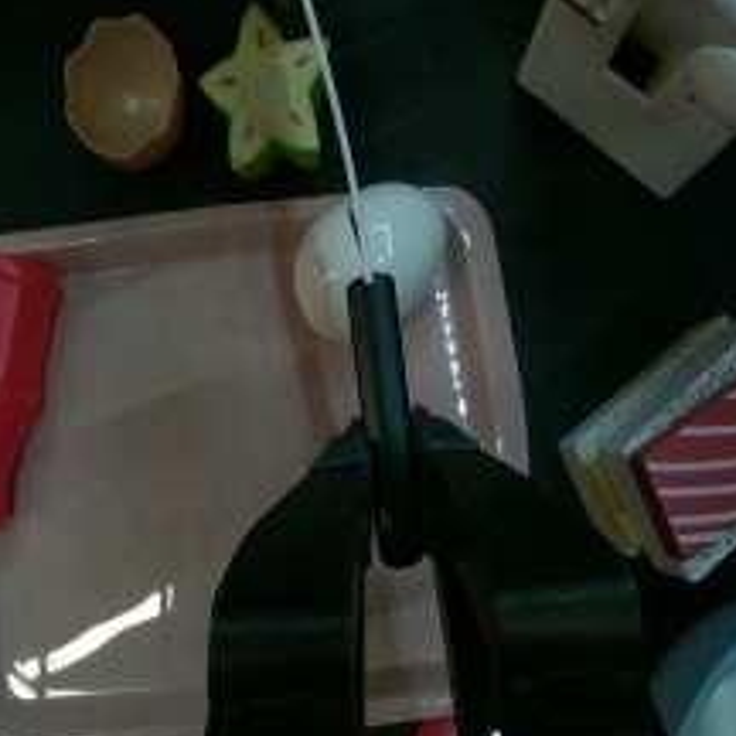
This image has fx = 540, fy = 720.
Q: How far off is the egg seen at 386,243 from whoever took this picture? Roughly is fine. Don't use digits.
A: Eighteen centimetres
Q: What distance separates the spot at pixel 485,247 from the camera? Roughly is fine. Don't use digits.
A: Twenty-one centimetres
Q: I need to know: is the spot at pixel 696,529 nearer the camera than the spot at pixel 652,362 is? (Y/N)
A: Y
Q: how far between the egg seen at 386,243 and the spot at pixel 652,362
Roughly is fine. Don't use digits.
A: Eleven centimetres
Q: So is the spot at pixel 642,226 further from the camera than 13 centimetres, would you say? (Y/N)
A: Y
